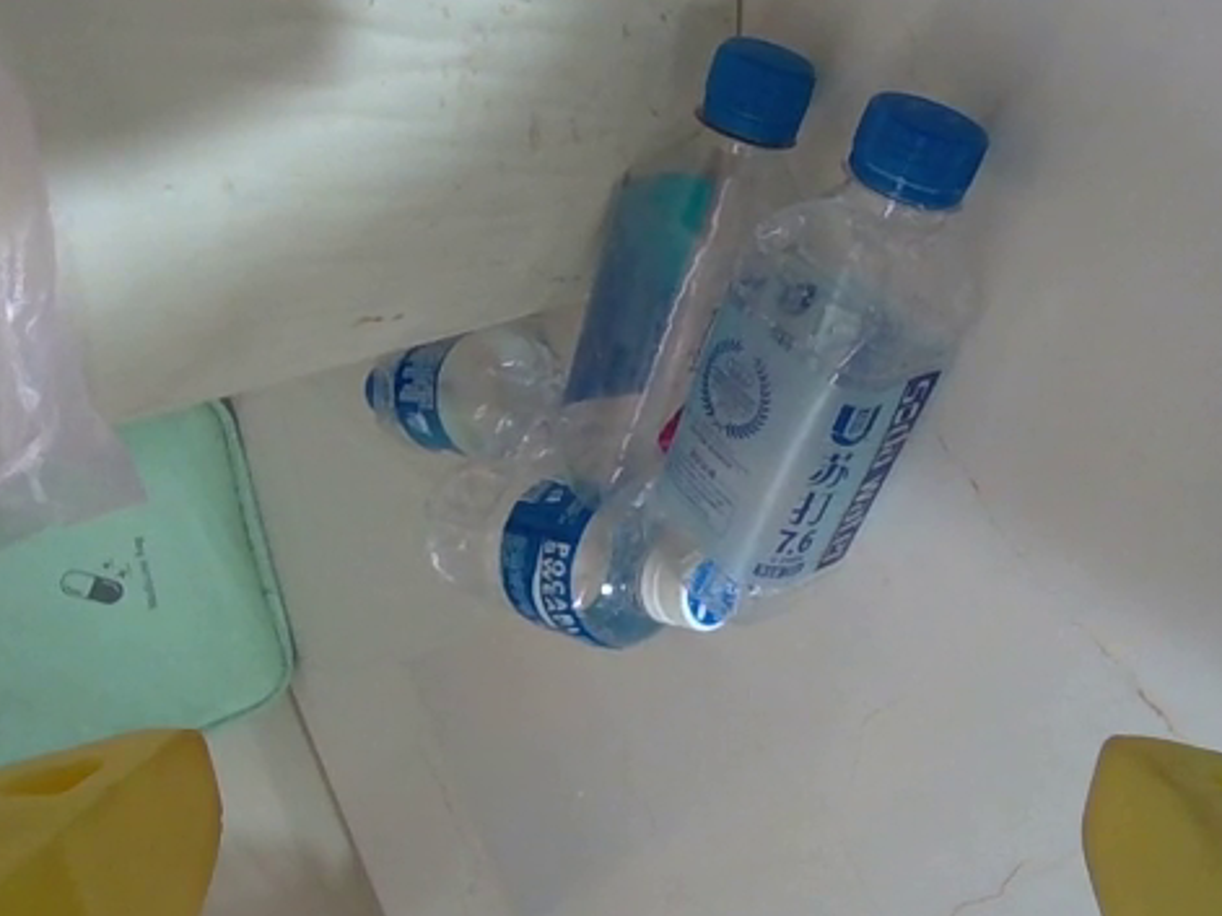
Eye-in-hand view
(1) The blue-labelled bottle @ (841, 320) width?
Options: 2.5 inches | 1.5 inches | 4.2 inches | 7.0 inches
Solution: 2.5 inches
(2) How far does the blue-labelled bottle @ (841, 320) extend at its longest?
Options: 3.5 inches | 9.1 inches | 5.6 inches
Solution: 5.6 inches
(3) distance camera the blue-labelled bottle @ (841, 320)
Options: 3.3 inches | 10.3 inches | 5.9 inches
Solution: 10.3 inches
